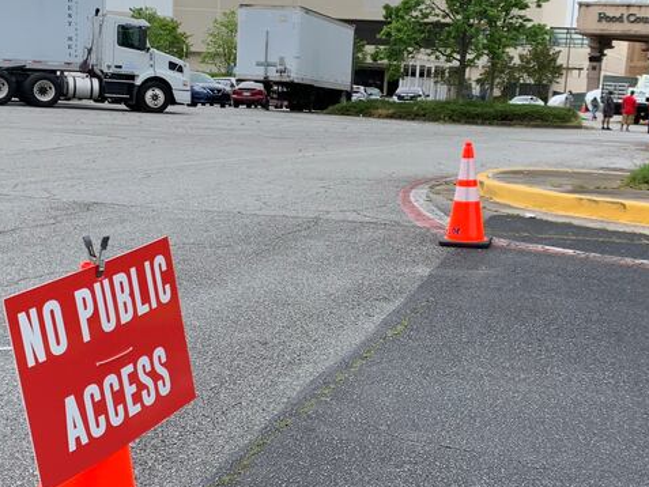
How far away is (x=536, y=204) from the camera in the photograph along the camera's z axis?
988cm

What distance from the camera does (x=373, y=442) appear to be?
3.67m

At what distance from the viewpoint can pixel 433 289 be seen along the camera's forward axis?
6.21 metres

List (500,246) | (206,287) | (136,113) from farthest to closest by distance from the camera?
(136,113), (500,246), (206,287)

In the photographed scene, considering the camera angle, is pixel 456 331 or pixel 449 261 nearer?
pixel 456 331

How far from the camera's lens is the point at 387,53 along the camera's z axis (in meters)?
38.9

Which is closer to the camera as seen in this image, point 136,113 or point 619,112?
point 136,113

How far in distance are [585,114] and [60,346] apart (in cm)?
6038

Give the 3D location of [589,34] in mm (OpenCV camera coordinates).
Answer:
(16981, -13367, 57423)

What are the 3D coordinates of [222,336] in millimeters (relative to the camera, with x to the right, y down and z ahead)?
(-567, 518, 5013)

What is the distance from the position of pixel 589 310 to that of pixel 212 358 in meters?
2.57

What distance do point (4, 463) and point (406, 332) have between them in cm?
248

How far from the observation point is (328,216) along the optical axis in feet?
29.5

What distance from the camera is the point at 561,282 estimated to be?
258 inches

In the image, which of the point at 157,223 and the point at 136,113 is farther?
the point at 136,113

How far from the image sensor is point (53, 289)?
7.59 ft

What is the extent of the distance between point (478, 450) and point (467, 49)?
120 ft

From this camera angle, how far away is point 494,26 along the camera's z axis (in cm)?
3771

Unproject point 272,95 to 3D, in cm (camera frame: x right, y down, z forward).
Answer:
(-223, -638, 3887)

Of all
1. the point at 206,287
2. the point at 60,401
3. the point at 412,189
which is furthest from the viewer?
the point at 412,189

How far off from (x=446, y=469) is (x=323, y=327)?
1.92 metres

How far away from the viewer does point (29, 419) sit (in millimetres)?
2267

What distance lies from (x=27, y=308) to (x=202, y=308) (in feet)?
10.9
